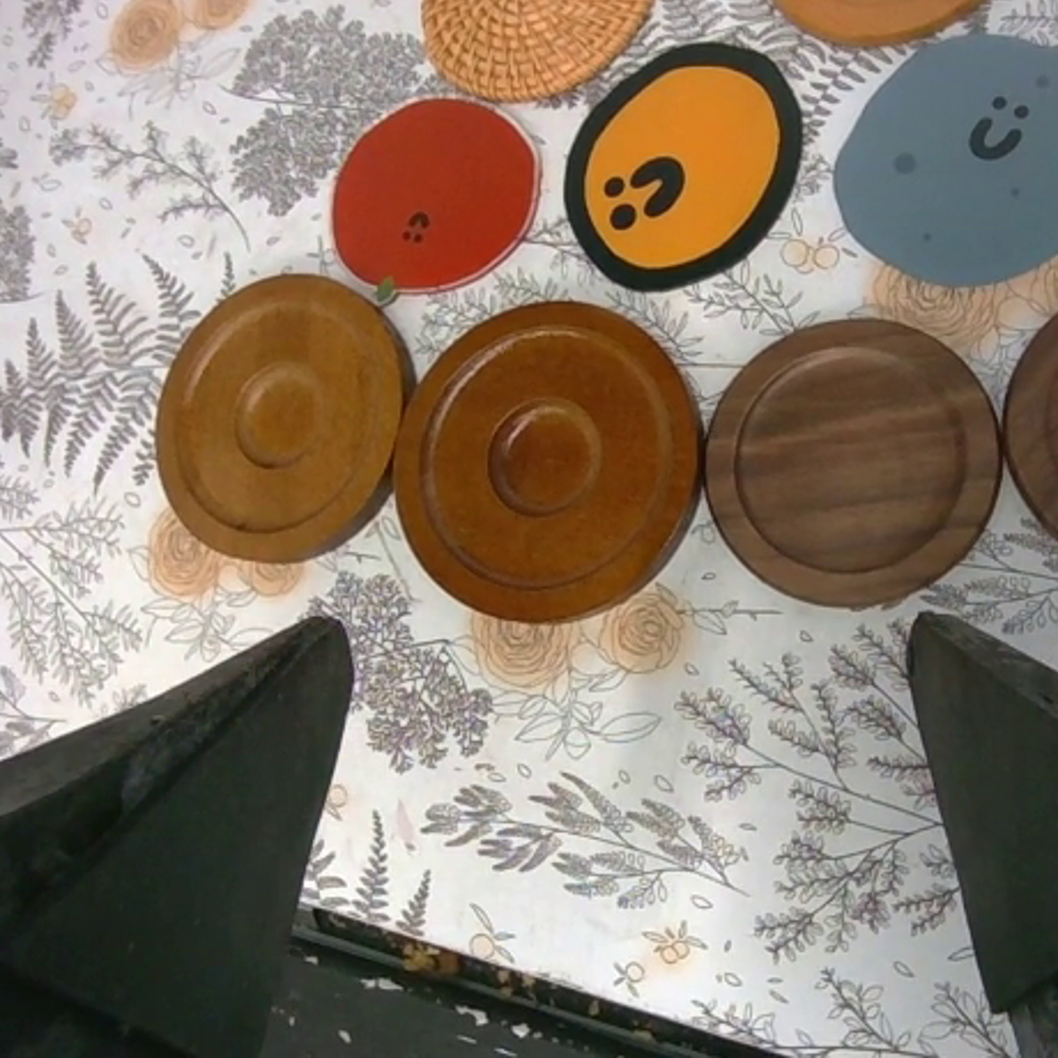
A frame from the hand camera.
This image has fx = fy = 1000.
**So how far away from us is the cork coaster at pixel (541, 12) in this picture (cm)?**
37.0 centimeters

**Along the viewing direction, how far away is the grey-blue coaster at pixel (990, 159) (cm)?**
31.0 centimeters

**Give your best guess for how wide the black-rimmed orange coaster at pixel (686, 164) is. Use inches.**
3.4 inches

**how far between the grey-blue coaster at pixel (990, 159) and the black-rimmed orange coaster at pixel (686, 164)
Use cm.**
9.9 centimeters

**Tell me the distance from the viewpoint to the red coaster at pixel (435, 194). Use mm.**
372 millimeters

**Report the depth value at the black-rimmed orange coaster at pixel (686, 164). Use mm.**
342 millimeters

